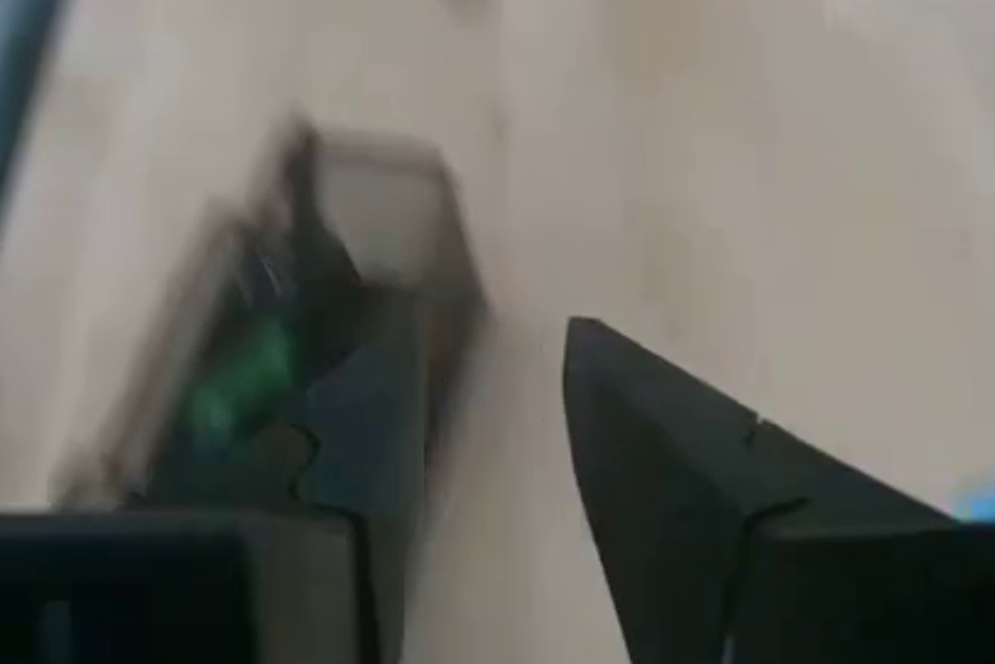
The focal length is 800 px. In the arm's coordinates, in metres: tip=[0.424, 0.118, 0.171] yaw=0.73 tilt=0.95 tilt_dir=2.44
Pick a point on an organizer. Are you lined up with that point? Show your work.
Organizer: pixel (275, 327)
Going straight down, the gripper lands at: (560, 589)
Error right in the picture: about -0.099 m
Error up in the picture: about 0.092 m
Picture right, in the arm's axes = (cos(yaw), sin(yaw)) = (cos(0.73), sin(0.73)) = (0.745, 0.667)
Picture up, in the arm's axes = (-sin(yaw), cos(yaw)) = (-0.667, 0.745)
Move = error right * picture right + error up * picture up = -0.099 * (0.745, 0.667) + 0.092 * (-0.667, 0.745) = (-0.135, 0.003) m
New position = tip + move = (0.424, 0.118) + (-0.135, 0.003) = (0.289, 0.121) m
Length of the move = sqrt((-0.135)^2 + 0.003^2) = 0.135 m
Lined up (within 0.02 m)? 0.135 >= 0.02, so no
